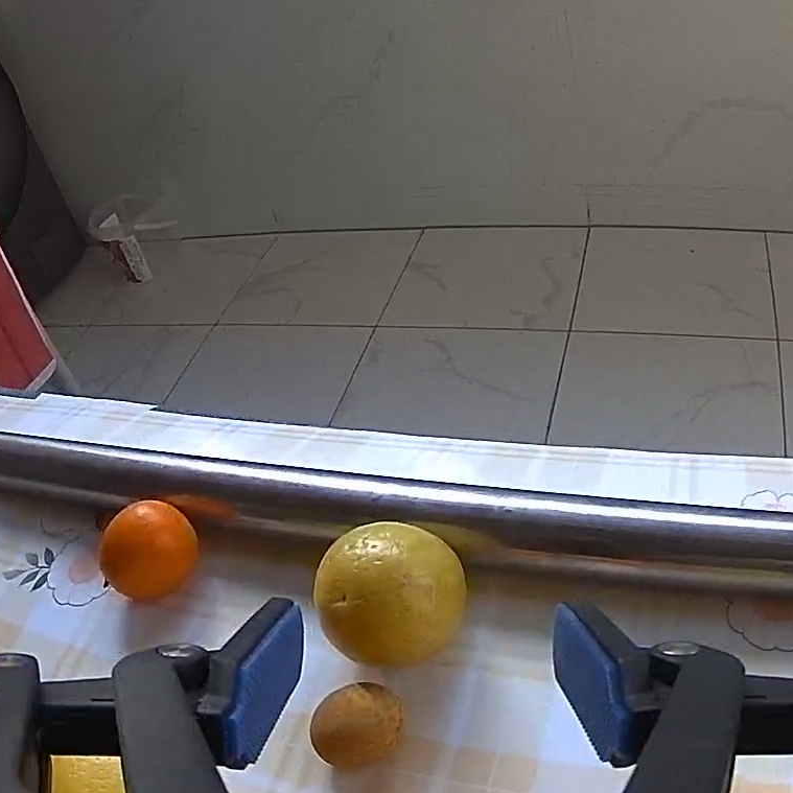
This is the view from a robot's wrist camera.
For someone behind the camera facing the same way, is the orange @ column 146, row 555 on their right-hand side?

No

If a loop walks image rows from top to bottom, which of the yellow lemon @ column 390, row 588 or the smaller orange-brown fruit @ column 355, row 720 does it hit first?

The yellow lemon

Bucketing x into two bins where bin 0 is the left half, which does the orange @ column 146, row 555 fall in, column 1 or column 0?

Column 0

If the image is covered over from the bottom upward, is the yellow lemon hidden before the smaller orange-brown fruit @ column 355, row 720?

No

